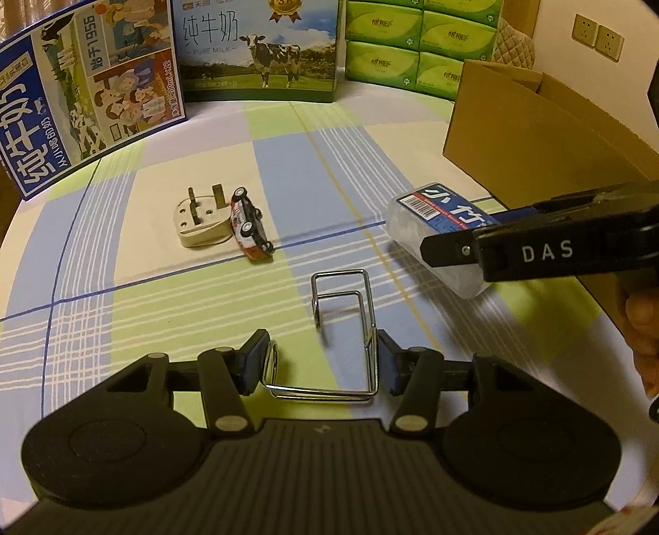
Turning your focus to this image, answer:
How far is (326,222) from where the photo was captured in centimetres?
26.1

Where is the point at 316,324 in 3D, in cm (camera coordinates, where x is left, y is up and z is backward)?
(0.4, -4.1, -19.7)

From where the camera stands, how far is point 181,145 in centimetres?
34.2

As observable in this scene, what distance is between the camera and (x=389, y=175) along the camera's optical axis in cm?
30.8

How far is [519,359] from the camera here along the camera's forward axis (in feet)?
0.59

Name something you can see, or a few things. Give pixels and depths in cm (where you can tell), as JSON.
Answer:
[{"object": "checked cloth", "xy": [165, 313], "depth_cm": 19.8}, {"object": "wall plug", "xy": [202, 226], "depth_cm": 22.6}, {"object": "toy car", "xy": [249, 229], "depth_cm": 21.3}, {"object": "bent wire hook", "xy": [372, 336]}]

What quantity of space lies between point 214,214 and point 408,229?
5.89 inches

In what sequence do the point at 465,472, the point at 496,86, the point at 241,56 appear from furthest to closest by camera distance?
1. the point at 241,56
2. the point at 496,86
3. the point at 465,472

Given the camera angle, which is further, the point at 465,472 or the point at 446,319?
the point at 446,319

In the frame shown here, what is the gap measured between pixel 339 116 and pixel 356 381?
35.3 centimetres

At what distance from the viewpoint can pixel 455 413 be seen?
0.505ft

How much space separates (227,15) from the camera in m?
0.32

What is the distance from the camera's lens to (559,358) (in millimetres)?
176

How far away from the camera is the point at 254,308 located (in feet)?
0.67

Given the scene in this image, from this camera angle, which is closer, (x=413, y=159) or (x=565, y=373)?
(x=565, y=373)

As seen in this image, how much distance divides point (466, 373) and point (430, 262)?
0.301ft

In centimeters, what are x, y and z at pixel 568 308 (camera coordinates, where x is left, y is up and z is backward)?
(-22.0, -4.3, -20.5)

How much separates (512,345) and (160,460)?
0.734 feet
